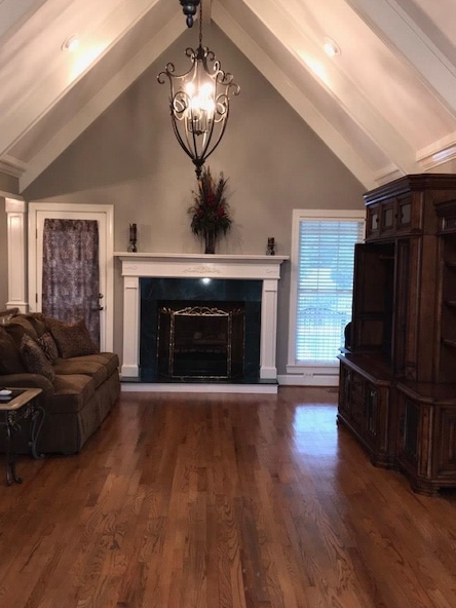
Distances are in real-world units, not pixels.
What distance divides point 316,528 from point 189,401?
3919 mm

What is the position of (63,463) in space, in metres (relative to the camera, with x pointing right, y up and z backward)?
(-1.30, -1.26, -5.34)

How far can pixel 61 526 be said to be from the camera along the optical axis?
13.3 ft

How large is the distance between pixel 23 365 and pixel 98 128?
411 cm

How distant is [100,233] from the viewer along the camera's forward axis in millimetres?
8791

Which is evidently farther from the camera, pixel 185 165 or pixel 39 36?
pixel 185 165

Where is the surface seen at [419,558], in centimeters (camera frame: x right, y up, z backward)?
(106, -141, -375)

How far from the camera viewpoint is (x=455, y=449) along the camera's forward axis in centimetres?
482

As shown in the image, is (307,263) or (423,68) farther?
(307,263)

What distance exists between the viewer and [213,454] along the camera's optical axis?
5714mm

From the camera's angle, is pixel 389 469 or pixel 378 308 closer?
pixel 389 469

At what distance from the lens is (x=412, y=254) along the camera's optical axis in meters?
5.28

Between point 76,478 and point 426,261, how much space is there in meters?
3.07

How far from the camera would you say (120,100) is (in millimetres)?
8748

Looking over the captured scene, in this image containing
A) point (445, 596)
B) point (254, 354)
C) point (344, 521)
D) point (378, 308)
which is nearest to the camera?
point (445, 596)

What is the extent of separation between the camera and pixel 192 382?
8.52 m

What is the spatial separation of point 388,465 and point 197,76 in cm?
332

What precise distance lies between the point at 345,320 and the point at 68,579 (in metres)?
6.27

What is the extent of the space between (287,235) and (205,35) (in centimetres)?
266

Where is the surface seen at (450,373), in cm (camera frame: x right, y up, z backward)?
(171, -54, -530)

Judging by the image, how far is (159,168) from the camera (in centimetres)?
879

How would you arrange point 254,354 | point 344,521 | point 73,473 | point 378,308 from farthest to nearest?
point 254,354 → point 378,308 → point 73,473 → point 344,521

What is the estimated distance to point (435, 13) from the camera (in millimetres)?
4687
